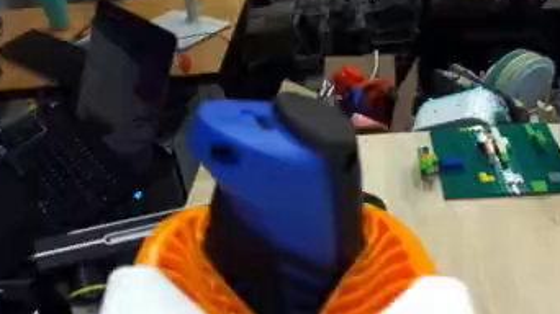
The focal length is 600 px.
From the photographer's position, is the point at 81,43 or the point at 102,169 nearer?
the point at 102,169

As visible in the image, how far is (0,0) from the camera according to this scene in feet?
10.851

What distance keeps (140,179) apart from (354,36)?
220.6cm

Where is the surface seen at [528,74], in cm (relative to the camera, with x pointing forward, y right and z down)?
(105.0, 42.9, -14.3)

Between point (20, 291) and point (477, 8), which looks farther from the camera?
point (477, 8)

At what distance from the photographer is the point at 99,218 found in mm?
798

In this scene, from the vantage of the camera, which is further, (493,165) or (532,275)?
(493,165)

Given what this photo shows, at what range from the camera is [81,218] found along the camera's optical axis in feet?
2.630

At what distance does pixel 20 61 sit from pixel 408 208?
1.244 meters

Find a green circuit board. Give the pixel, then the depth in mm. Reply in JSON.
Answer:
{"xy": [501, 161], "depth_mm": 789}

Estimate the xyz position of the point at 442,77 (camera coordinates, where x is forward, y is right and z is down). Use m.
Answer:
(1.113, 0.299, -0.146)

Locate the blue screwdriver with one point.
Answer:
(272,192)

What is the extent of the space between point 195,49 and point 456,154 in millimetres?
887

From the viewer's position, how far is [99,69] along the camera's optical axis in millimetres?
963

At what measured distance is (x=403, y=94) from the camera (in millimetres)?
1132

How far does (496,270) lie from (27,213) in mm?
628

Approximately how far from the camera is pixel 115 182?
830mm

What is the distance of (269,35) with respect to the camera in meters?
2.700

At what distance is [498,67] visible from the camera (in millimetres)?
1101
